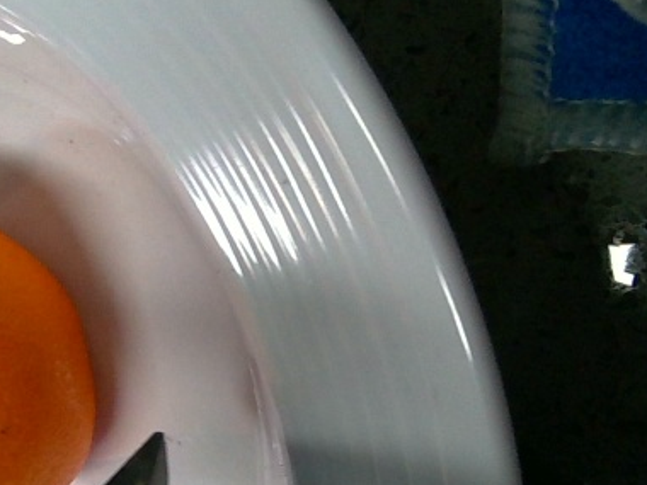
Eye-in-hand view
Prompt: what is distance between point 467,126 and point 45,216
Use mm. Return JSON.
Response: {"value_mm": 84}

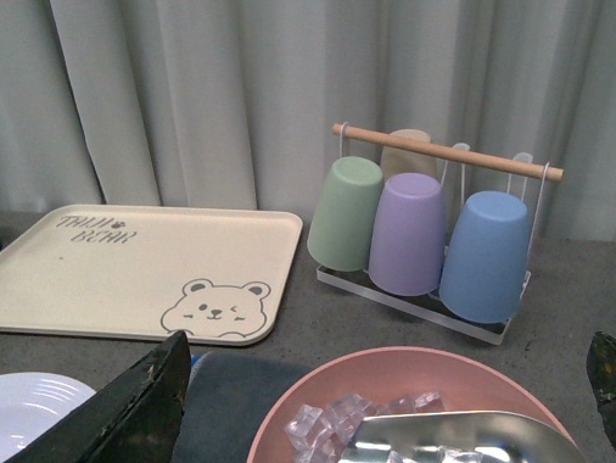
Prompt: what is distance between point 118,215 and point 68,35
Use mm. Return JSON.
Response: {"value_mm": 262}

